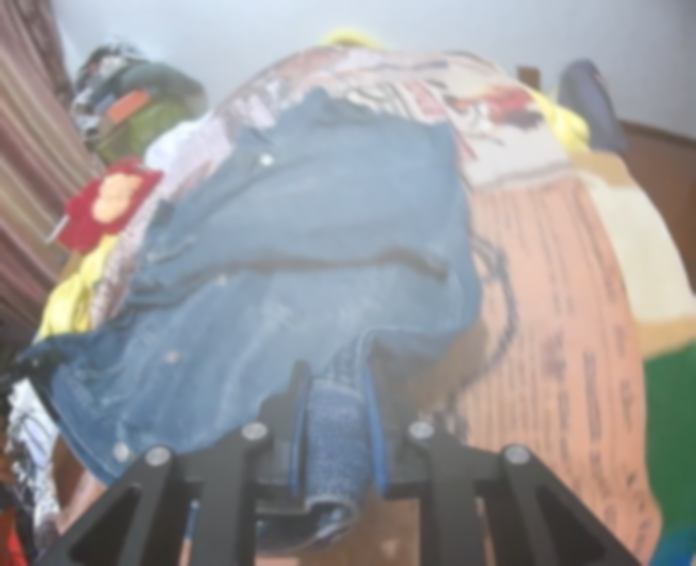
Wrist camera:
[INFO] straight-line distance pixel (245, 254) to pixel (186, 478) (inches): 11.2
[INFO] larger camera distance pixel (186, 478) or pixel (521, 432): pixel (521, 432)
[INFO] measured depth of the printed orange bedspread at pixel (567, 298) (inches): 8.5
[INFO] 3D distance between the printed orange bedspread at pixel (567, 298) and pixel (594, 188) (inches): 6.5
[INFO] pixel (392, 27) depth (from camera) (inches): 43.3
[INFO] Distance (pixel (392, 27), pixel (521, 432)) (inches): 61.3
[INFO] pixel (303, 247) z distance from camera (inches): 11.5
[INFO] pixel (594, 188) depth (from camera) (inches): 10.7
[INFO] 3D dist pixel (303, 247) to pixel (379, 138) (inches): 6.9
